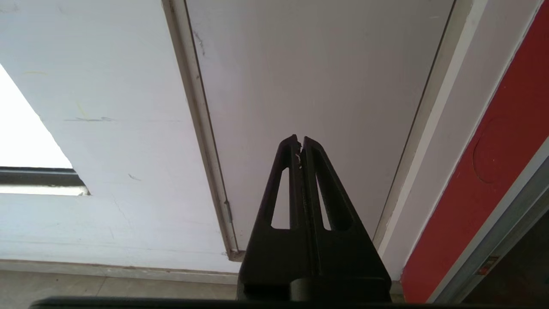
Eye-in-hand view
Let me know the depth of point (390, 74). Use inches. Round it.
Roughly 23 in.
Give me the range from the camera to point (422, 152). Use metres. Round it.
The depth is 0.69 m.
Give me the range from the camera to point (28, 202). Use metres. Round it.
0.96 m, roughly.
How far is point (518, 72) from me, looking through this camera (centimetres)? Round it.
Its depth is about 51 cm.
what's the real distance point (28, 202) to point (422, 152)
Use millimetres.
Best guess: 1268 mm.
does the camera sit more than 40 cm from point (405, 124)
Yes
